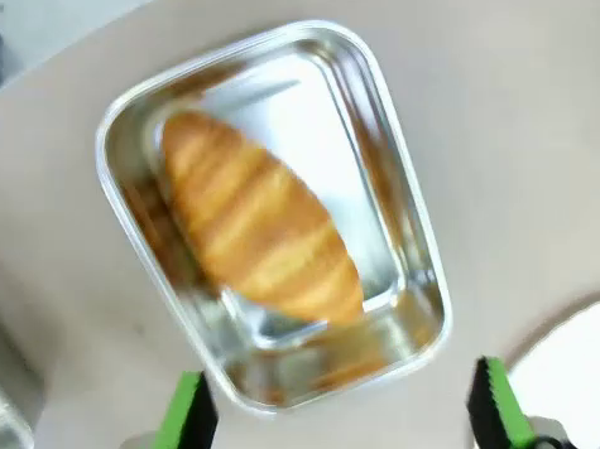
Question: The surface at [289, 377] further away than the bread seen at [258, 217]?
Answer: Yep

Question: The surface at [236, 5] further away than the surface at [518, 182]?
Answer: Nope

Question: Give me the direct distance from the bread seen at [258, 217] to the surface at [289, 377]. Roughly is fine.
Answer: 10cm

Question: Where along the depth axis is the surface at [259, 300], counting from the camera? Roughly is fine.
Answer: 23cm

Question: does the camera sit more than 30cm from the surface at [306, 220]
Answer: Nope

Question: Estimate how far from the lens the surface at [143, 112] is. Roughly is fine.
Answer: 21cm

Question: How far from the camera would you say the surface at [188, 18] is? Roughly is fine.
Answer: 22cm

